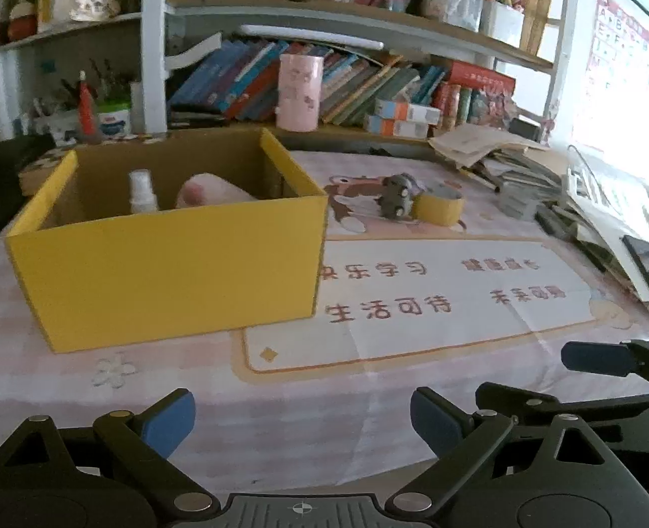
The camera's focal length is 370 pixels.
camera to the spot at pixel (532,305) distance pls ~39.7 centimetres
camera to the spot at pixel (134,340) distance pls ~27.5 centimetres
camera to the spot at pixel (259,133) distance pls ~42.4 centimetres
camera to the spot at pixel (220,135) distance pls ~40.6 centimetres
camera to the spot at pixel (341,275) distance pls ~39.4 centimetres
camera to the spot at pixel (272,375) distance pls ~27.4 centimetres
